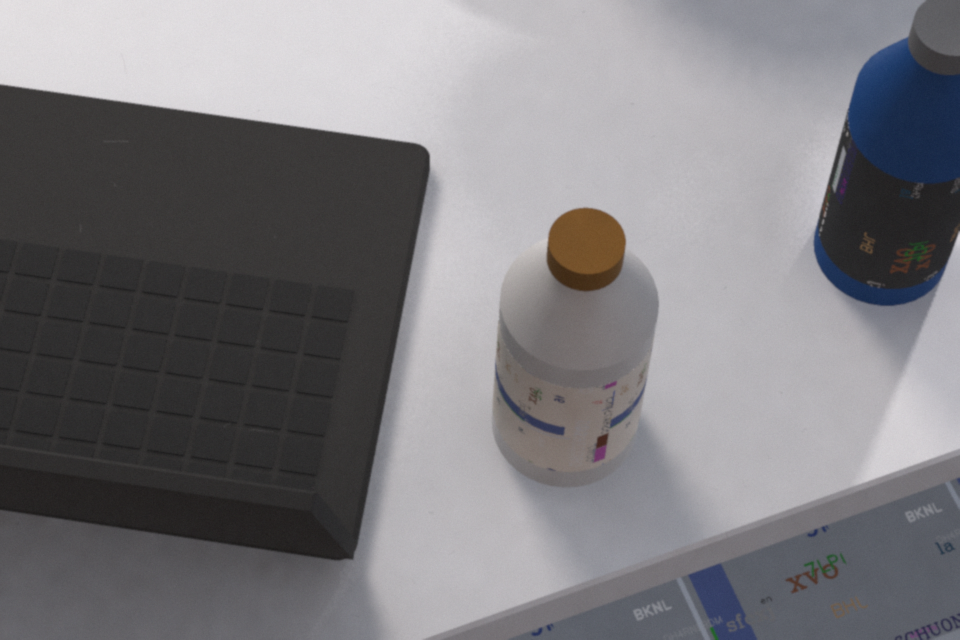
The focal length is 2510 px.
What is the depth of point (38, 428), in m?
1.07
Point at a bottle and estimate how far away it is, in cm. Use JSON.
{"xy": [573, 352], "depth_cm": 98.2}
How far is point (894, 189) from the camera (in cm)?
104.7
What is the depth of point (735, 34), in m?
1.20
